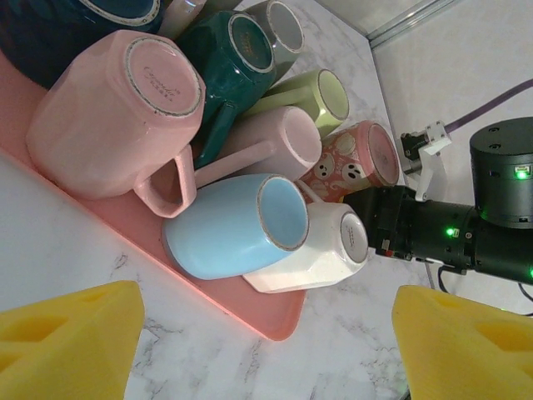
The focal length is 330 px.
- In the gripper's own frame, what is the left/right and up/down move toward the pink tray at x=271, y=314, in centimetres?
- It's 0.2 centimetres to the right and 20.2 centimetres down.
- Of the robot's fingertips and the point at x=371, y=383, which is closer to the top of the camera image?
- The robot's fingertips are nearer the top of the camera image than the point at x=371, y=383.
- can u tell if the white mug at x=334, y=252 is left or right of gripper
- From what I can see, right.
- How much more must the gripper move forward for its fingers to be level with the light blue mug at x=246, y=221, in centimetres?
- I'd say 11.7 centimetres.
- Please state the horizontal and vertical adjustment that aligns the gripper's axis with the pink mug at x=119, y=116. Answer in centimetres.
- The alignment correction needed for the pink mug at x=119, y=116 in the tool frame is 7.7 centimetres to the left and 2.8 centimetres up.
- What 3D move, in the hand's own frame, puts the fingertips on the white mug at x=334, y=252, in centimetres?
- In the end effector's own frame, reaching the white mug at x=334, y=252 takes a move of 5.3 centimetres to the right, 9.7 centimetres down and 14.3 centimetres forward.
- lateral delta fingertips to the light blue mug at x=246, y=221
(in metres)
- It's 0.016 metres to the left.
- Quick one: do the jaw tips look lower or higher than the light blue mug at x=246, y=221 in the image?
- The jaw tips are lower in the image.
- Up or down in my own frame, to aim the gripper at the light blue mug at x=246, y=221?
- Go down.
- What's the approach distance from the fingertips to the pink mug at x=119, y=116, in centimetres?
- 9.6 centimetres or so.
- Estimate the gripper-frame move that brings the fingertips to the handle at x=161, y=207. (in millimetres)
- The TCP reaches the handle at x=161, y=207 after a tool-frame translation of 86 millimetres to the left, 61 millimetres down and 152 millimetres forward.
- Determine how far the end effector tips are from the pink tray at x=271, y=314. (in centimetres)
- About 26.3 centimetres.
